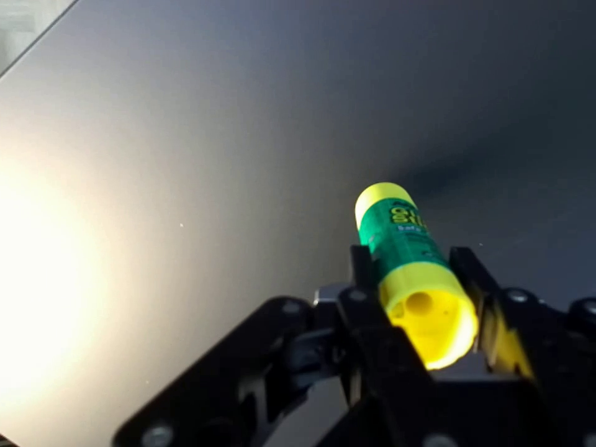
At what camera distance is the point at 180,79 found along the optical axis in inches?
9.32

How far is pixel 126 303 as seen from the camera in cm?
29.1

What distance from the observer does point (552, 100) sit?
0.23 metres

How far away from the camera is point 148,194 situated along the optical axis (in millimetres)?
262

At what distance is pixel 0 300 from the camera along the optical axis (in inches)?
11.56

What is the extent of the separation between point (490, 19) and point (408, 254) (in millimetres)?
142

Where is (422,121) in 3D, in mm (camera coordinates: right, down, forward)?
(67, -55, 239)

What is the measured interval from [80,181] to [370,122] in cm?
16.3

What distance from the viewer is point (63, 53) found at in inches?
9.25

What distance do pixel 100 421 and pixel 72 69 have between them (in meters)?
0.24

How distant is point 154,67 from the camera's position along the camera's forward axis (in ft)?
0.77

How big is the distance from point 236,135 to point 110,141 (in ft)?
0.22

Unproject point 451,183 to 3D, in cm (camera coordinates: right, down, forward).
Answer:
(8.7, -2.3, 25.2)

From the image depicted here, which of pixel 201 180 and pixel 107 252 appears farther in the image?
pixel 107 252

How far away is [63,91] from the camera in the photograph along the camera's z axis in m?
0.24

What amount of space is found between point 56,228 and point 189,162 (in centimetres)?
8.9

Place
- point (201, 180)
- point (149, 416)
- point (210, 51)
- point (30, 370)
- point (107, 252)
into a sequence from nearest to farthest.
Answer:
point (149, 416)
point (210, 51)
point (201, 180)
point (107, 252)
point (30, 370)

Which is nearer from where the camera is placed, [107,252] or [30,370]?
[107,252]

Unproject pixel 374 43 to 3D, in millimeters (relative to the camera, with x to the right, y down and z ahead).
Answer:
(38, -90, 226)

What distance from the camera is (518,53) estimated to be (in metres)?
0.22

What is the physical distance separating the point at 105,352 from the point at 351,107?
222mm

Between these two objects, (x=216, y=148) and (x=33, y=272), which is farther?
(x=33, y=272)

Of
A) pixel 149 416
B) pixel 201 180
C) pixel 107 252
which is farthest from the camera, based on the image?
pixel 107 252
